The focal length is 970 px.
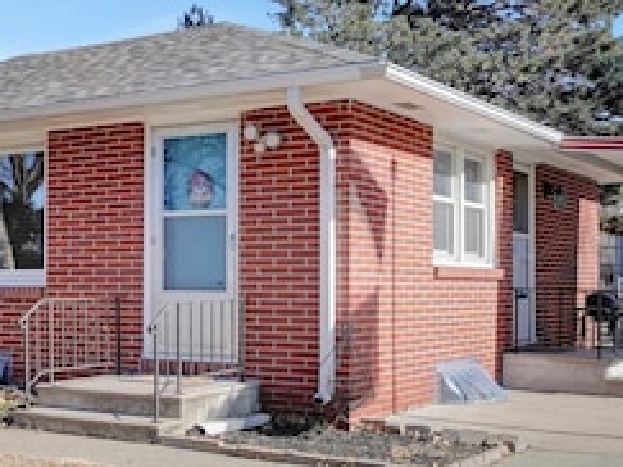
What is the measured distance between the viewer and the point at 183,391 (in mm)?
7897

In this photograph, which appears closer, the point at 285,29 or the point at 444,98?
the point at 444,98

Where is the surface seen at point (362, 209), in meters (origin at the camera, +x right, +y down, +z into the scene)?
(0.45, -0.21, 8.46)

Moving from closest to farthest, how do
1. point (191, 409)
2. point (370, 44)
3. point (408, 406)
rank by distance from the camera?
point (191, 409), point (408, 406), point (370, 44)

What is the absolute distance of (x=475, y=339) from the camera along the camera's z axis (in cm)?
1071

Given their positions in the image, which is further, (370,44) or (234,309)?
(370,44)

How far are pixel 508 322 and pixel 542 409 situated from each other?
7.92ft

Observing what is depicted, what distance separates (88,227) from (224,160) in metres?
1.69

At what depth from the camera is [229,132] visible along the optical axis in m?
9.01

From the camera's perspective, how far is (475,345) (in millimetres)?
10707

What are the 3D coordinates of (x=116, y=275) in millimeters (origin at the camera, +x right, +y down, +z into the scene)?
(-1916, 418, 9516)

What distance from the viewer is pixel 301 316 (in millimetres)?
8383

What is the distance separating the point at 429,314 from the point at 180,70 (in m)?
3.42

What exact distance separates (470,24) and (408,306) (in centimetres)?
1749

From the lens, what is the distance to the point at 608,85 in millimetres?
25789

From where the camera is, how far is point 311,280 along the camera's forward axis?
8313mm

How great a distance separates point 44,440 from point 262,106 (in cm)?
340

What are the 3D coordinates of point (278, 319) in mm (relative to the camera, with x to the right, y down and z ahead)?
(-294, 759, 8530)

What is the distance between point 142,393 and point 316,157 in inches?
97.7

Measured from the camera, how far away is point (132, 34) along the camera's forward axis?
1306cm

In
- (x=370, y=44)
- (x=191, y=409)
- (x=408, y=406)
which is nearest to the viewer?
(x=191, y=409)

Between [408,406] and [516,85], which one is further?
[516,85]

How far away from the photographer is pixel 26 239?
10.4 meters
